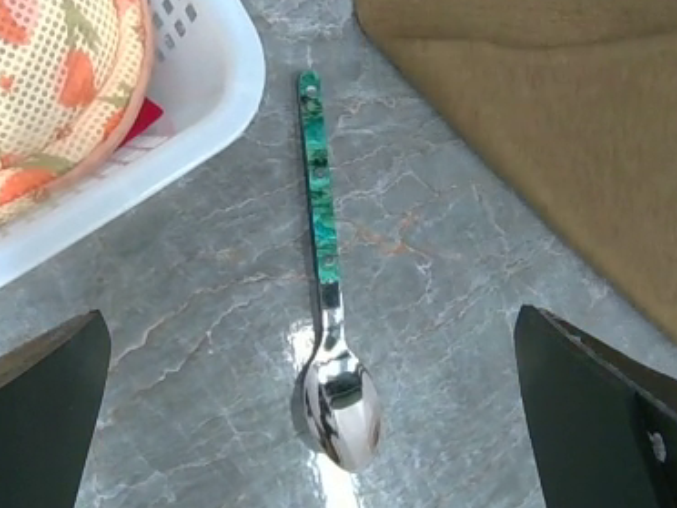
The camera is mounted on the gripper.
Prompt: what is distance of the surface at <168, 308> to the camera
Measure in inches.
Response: 14.3 inches

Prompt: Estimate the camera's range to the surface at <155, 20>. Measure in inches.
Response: 12.0 inches

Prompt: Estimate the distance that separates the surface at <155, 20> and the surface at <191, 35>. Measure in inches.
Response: 1.1 inches

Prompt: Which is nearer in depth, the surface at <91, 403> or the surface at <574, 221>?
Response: The surface at <91, 403>

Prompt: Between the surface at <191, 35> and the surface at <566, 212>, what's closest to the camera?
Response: The surface at <191, 35>

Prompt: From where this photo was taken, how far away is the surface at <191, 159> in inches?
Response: 10.5 inches

